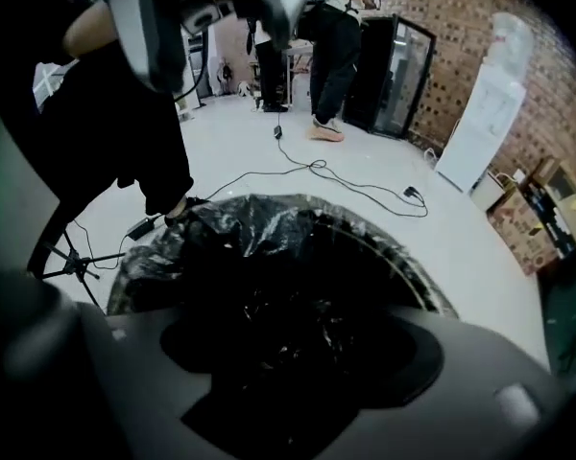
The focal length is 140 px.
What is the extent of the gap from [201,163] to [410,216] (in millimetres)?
1127

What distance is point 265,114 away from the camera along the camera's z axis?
53.16 inches

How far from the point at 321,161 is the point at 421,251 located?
0.630m

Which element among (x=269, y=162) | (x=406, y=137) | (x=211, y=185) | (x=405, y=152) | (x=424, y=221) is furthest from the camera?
(x=406, y=137)

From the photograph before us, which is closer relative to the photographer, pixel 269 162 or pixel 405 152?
pixel 269 162

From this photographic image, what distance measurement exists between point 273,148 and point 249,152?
0.489ft

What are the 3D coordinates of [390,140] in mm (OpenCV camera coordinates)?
(901, -803, 985)

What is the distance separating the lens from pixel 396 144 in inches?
37.21

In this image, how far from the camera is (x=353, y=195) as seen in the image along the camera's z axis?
0.559m

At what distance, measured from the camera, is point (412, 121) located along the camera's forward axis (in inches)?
34.68

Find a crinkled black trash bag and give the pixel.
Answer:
(268, 232)

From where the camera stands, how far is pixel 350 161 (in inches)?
28.50

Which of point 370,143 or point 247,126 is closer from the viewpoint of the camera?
point 370,143

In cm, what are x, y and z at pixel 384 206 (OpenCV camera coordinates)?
(39.7, -9.7, 52.0)

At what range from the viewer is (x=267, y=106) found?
132.5 cm

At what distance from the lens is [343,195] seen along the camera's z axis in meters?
0.559

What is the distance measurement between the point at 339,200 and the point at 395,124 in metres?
1.211

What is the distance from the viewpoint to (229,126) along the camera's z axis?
3.772 ft
